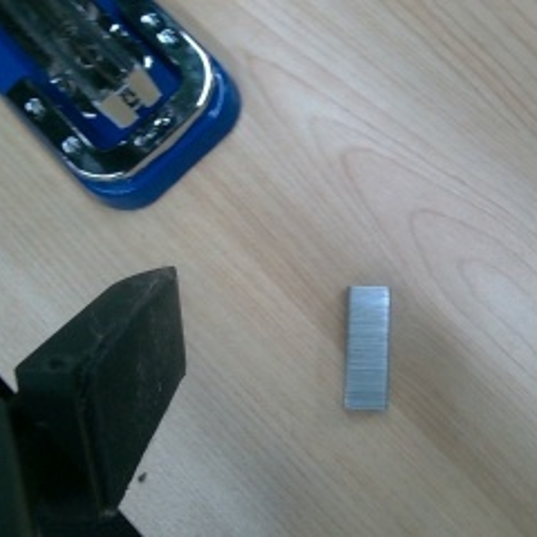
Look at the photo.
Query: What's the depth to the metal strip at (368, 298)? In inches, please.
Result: 5.7
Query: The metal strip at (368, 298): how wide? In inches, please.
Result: 0.5
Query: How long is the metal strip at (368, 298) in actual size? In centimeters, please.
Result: 3.5
